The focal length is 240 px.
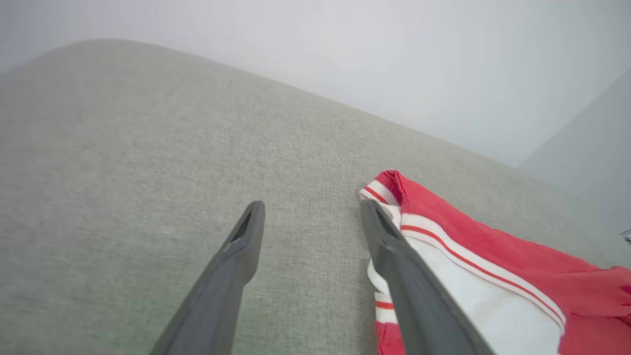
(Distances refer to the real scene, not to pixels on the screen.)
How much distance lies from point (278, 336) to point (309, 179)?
128 millimetres

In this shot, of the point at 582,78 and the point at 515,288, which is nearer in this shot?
the point at 515,288

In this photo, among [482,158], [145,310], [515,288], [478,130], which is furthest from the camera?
[478,130]

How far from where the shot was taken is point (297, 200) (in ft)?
0.681

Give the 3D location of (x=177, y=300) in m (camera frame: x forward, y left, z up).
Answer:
(0.135, 0.077, -0.074)

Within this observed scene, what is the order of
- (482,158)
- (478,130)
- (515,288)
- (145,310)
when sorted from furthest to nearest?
1. (478,130)
2. (482,158)
3. (515,288)
4. (145,310)

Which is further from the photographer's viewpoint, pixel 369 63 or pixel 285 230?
pixel 369 63

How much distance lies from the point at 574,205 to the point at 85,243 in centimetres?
73.9

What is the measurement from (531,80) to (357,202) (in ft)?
2.020

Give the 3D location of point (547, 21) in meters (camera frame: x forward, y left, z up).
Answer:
(0.461, -0.469, 0.297)

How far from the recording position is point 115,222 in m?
0.152

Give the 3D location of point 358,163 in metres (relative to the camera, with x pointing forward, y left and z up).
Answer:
(0.272, -0.050, 0.006)

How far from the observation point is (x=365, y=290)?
0.173 metres

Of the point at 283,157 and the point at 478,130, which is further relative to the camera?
the point at 478,130

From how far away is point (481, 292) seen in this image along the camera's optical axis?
0.174 meters

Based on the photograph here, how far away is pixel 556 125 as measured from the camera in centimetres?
63.7

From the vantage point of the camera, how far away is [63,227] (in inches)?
5.53

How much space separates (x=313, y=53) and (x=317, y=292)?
47.1 centimetres

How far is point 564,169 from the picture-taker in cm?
75.6

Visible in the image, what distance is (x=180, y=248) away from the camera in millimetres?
153

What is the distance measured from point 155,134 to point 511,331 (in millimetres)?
316

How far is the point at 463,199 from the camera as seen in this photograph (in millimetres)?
291

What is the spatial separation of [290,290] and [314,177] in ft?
0.347
